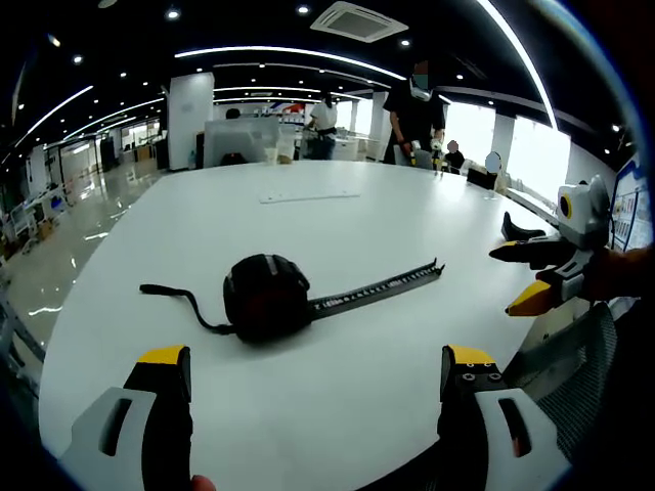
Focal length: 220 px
1. Range to the surface at (351, 370)? [millimetres]
about 196 mm
2. How far away from the viewer does the surface at (478, 228) sit? [millimetres]
about 570 mm
3. What is the distance between the camera and the case seen at (267, 297)? [millimetres]
about 183 mm
4. Depth order question: does the surface at (212, 87) come after the surface at (184, 199) going away from the camera? Answer yes or no.
yes
